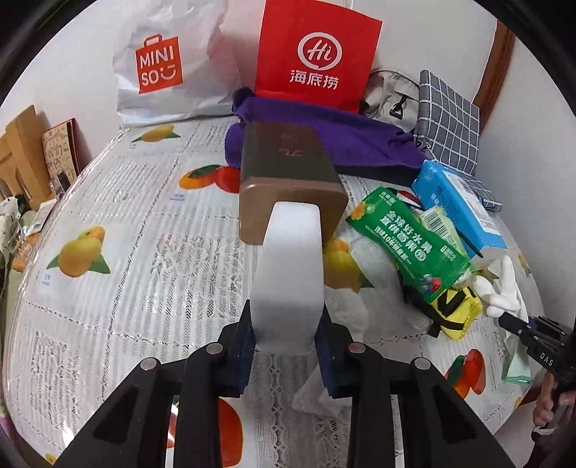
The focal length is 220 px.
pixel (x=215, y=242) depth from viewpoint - 18.3 centimeters
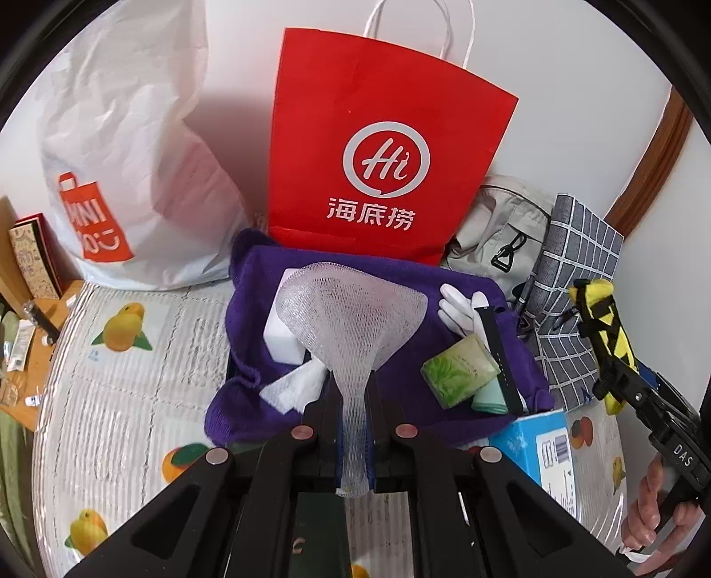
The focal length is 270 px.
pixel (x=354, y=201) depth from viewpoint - 27.0 centimeters
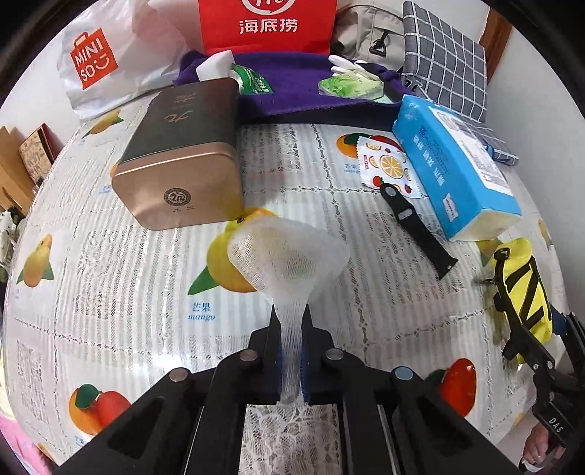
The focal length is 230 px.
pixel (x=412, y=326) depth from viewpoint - 13.0 centimeters
